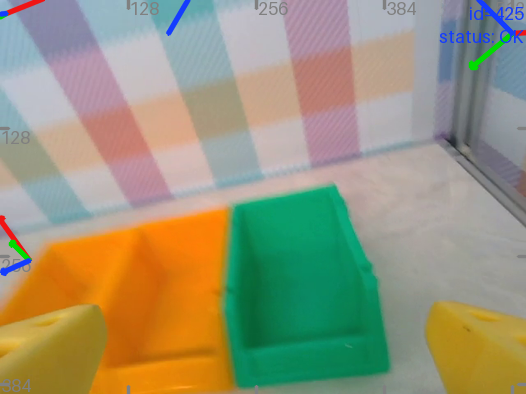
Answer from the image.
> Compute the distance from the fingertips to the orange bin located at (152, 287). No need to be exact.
313 mm
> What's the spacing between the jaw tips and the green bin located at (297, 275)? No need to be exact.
277 mm
